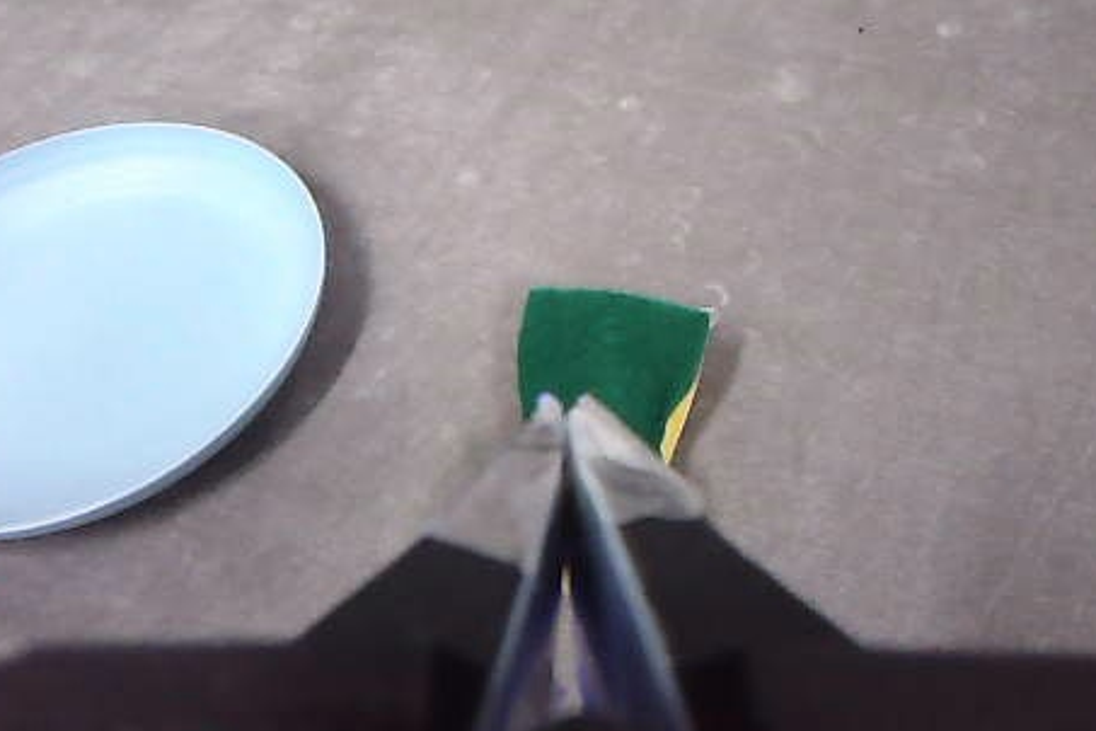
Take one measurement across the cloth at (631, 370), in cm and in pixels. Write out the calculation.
True size ≈ 6.5 cm
Edge pixels: (517, 342), (698, 387)
Size in pixels = sqrt((698 - 517)^2 + (387 - 342)^2) = 187 px
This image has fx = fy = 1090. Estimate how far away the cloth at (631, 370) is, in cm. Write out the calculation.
Distance = focal length * true size / size in pixels = 1090 * 6.5 / 187 = 37.9 cm
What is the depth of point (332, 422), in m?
0.404
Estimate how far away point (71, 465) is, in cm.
39.3
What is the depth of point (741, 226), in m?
0.454
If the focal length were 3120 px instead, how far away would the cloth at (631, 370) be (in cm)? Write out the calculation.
Distance = focal length * true size / size in pixels = 3120 * 6.5 / 187 = 108.4 cm
